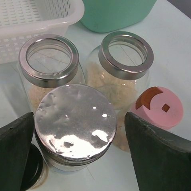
Tell the distance of the fingers tips to the silver-lidded jar at pixel x=75, y=132.
Answer:
~1.5 inches.
